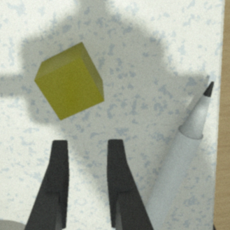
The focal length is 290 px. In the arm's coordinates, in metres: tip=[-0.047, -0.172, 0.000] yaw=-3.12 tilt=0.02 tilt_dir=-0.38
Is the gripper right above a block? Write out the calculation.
Block: at (70, 82)
Going straight down, the gripper lands at: (88, 98)
Gap right in the image ≈ -0.008 m
Gap up in the image ≈ 0.020 m
Image right, in the arm's axes = (cos(yaw), sin(yaw)) = (cos(-3.12), sin(-3.12)) = (-1.000, -0.022)
Image up, in the arm's axes = (-sin(yaw), cos(yaw)) = (0.022, -1.000)
Move = gap right * image right + gap up * image up = -0.008 * (-1.000, -0.022) + 0.020 * (0.022, -1.000) = (0.008, -0.020) m
New position = tip + move = (-0.047, -0.172) + (0.008, -0.020) = (-0.039, -0.192) m
Distance to move = sqrt(0.008^2 + (-0.020)^2) = 0.022 m
Lined up (within 0.02 m)? 0.022 >= 0.02, so no
